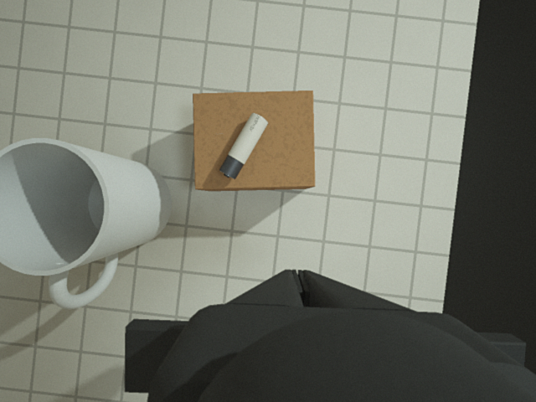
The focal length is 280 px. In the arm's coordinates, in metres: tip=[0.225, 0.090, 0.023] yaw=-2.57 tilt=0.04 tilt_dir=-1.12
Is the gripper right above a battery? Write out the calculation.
Battery: pixel (244, 146)
Where the gripper would land: (285, 242)
Gap right in the image ≈ -0.037 m
Gap up in the image ≈ 0.082 m
Image right, in the arm's axes = (cos(yaw), sin(yaw)) = (cos(-2.57), sin(-2.57)) = (-0.841, -0.541)
Image up, in the arm's axes = (-sin(yaw), cos(yaw)) = (0.541, -0.841)
Move = gap right × image right + gap up × image up = -0.037 × (-0.841, -0.541) + 0.082 × (0.541, -0.841) = (0.075, -0.049) m
New position = tip + move = (0.225, 0.090) + (0.075, -0.049) = (0.300, 0.041) m
Distance to move = √(0.075² + (-0.049)²) = 0.090 m
Lined up (within 0.02 m)? 0.090 ≥ 0.02, so no
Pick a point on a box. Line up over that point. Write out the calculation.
Box: pixel (271, 152)
Where the gripper would land: (285, 242)
Gap right in the image ≈ -0.016 m
Gap up in the image ≈ 0.080 m
Image right, in the arm's axes = (cos(yaw), sin(yaw)) = (cos(-2.57), sin(-2.57)) = (-0.841, -0.541)
Image up, in the arm's axes = (-sin(yaw), cos(yaw)) = (0.541, -0.841)
Move = gap right × image right + gap up × image up = -0.016 × (-0.841, -0.541) + 0.080 × (0.541, -0.841) = (0.057, -0.059) m
New position = tip + move = (0.225, 0.090) + (0.057, -0.059) = (0.282, 0.031) m
Distance to move = √(0.057² + (-0.059)²) = 0.082 m
Lined up before the move (within 0.02 m)? 0.082 ≥ 0.02, so no
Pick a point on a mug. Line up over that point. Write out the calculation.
Mug: pixel (71, 211)
Where the gripper would land: (285, 242)
Gap right in the image ≈ -0.195 m
Gap up in the image ≈ 0.026 m
Image right, in the arm's axes = (cos(yaw), sin(yaw)) = (cos(-2.57), sin(-2.57)) = (-0.841, -0.541)
Image up, in the arm's axes = (-sin(yaw), cos(yaw)) = (0.541, -0.841)
Move = gap right × image right + gap up × image up = -0.195 × (-0.841, -0.541) + 0.026 × (0.541, -0.841) = (0.178, 0.084) m
New position = tip + move = (0.225, 0.090) + (0.178, 0.084) = (0.403, 0.174) m
Distance to move = √(0.178² + 0.084²) = 0.197 m
Lined up before the move (within 0.02 m)? 0.197 ≥ 0.02, so no
